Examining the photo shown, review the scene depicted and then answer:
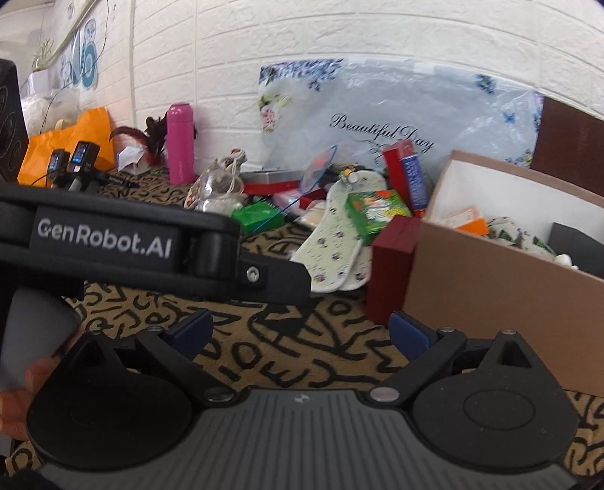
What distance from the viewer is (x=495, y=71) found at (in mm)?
274

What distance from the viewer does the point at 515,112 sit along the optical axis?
0.284 m

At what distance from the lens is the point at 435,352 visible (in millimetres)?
75

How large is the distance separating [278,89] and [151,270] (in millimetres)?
490

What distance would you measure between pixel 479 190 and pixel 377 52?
263 mm

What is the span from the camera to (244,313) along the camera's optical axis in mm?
256

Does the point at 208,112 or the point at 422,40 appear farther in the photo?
the point at 208,112

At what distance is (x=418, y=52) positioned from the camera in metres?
0.320

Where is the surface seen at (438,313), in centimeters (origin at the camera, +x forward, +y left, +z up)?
(19.8, -10.3, -4.9)

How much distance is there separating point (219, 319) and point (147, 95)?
0.771 meters

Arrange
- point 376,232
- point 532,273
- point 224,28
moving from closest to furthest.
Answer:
point 532,273 < point 376,232 < point 224,28

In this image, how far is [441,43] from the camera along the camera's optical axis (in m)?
0.294

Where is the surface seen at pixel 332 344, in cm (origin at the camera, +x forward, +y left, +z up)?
(22.4, -2.2, -7.8)

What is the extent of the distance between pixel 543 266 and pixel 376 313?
14.5 centimetres

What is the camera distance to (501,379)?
53 mm

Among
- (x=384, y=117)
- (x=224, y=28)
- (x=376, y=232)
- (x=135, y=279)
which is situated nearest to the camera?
(x=135, y=279)

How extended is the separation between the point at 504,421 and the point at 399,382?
0.029 meters

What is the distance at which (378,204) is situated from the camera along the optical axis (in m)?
0.291

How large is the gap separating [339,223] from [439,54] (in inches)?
12.05

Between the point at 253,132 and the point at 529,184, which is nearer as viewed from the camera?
the point at 529,184

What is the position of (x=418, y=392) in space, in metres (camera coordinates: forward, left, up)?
(0.060, -0.028, -0.035)

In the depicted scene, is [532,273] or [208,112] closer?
[532,273]

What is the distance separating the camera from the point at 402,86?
35.7 cm
